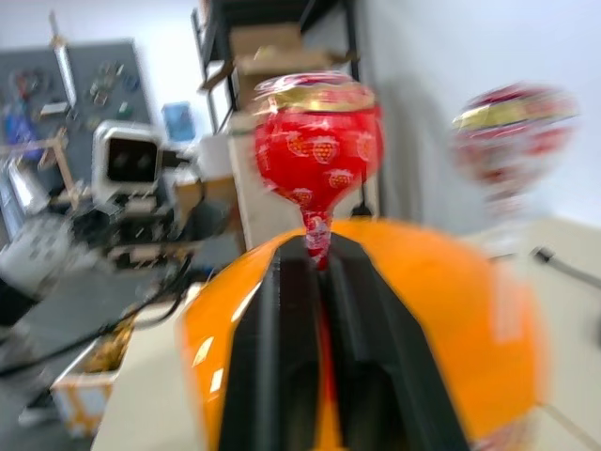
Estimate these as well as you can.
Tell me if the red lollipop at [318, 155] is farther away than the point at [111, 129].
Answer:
No
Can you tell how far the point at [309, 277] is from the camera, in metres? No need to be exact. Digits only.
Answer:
0.08
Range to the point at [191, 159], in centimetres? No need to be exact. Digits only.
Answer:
31
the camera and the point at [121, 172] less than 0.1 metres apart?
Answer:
No
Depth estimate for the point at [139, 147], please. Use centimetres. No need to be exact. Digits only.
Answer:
27
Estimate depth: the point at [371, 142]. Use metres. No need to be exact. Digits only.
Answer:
0.08
